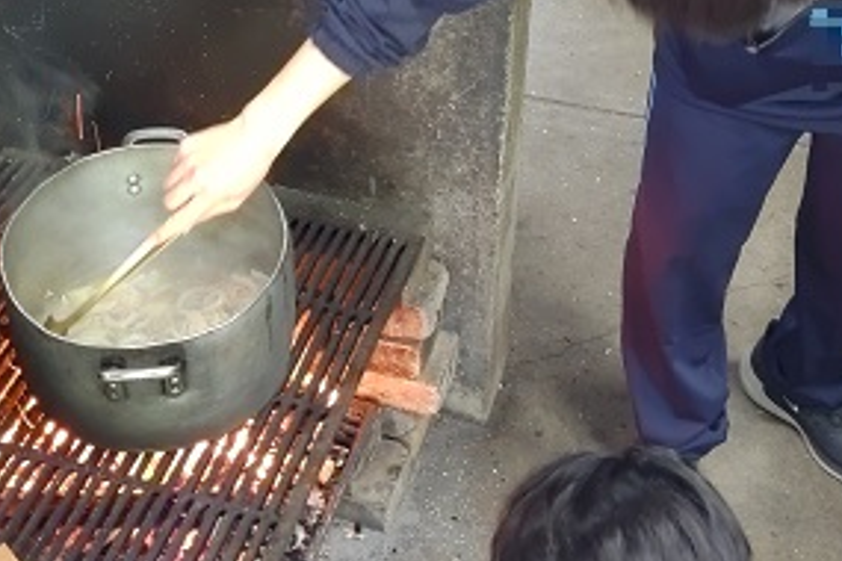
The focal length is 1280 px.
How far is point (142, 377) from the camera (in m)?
1.31
